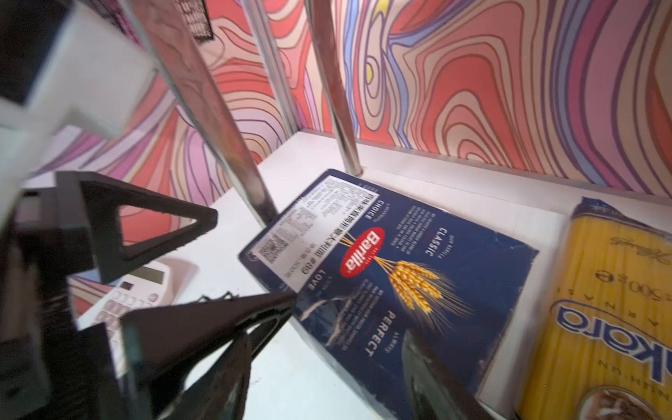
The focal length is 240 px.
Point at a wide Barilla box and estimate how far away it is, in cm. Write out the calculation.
Position in the image: (388, 266)
Edge pixels: (248, 245), (496, 346)
Size in the image = sqrt((496 - 248)**2 + (346 - 245)**2) = 268 px
Physical size ~ 21.5 cm
Distance = focal length * physical size / size in the image = 240 * 21.5 / 268 = 19.3 cm
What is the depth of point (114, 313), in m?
0.366
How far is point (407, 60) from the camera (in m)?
0.424
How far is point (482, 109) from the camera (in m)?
0.392
